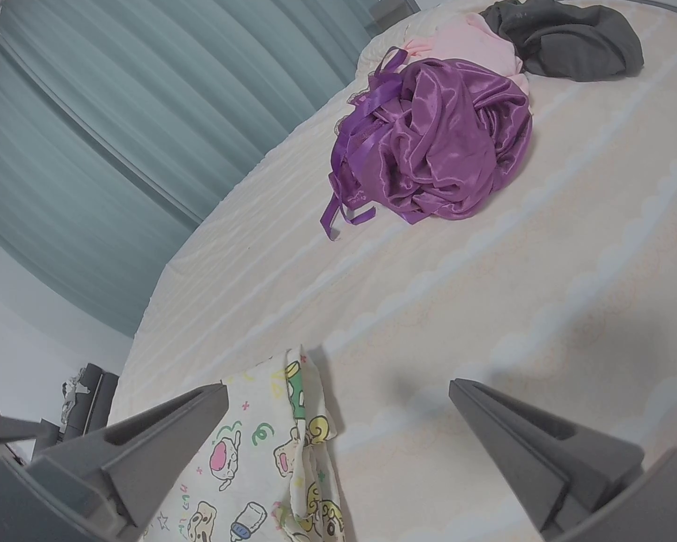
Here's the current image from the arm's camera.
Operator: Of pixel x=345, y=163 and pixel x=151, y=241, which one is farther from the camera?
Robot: Pixel x=151, y=241.
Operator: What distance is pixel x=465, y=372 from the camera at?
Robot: Somewhere near 13.0 cm.
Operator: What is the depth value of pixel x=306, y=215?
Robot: The camera is 37.8 cm from pixel x=306, y=215.
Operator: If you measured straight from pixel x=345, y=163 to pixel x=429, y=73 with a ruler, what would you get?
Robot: roughly 15.1 cm
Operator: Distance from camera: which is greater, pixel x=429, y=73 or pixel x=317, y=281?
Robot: pixel x=317, y=281
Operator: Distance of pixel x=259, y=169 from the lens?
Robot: Estimated at 94.1 cm.
